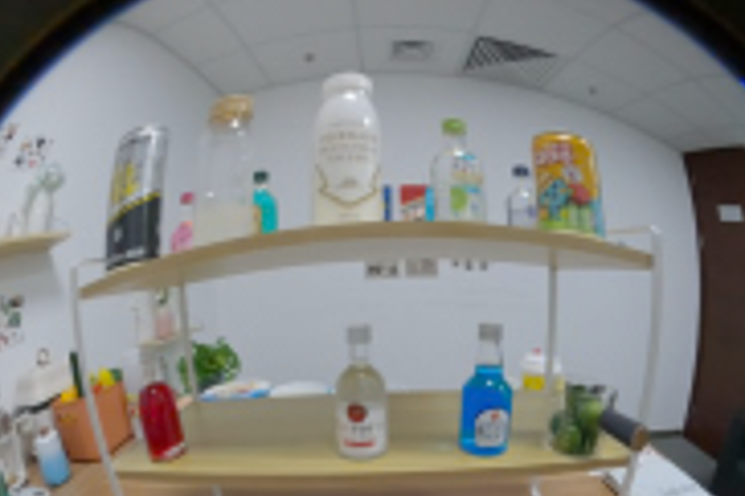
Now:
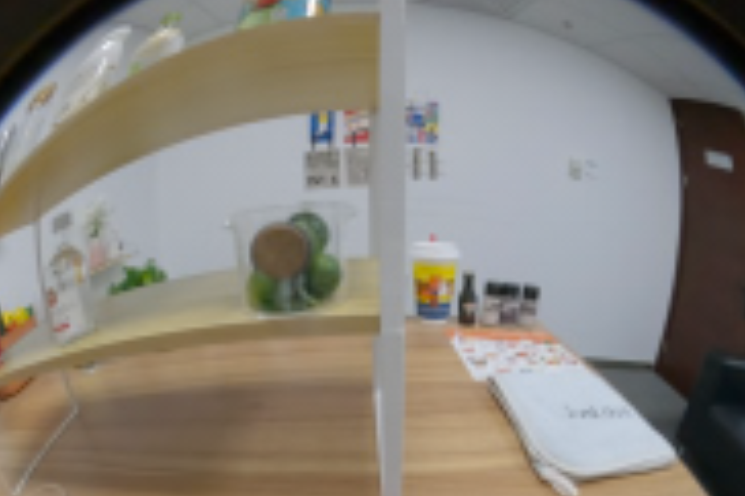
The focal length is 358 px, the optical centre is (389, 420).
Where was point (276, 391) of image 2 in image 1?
[448, 491]
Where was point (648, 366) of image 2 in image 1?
[678, 433]
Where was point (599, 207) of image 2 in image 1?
[630, 285]
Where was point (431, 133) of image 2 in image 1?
hidden
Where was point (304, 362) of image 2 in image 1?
hidden
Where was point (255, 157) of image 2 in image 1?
hidden
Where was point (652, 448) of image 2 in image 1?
out of view
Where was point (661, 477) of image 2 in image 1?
out of view
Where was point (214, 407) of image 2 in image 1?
out of view
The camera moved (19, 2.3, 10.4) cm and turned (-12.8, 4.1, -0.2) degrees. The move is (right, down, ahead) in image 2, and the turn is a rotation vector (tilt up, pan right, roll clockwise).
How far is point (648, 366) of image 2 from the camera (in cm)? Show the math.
In image 1: (678, 433)
Lens distortion: too large to triangulate
Depth ≈ 235.5 cm
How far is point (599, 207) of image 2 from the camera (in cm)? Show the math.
In image 1: (630, 285)
Lens distortion: too large to triangulate
Depth ≈ 166.6 cm
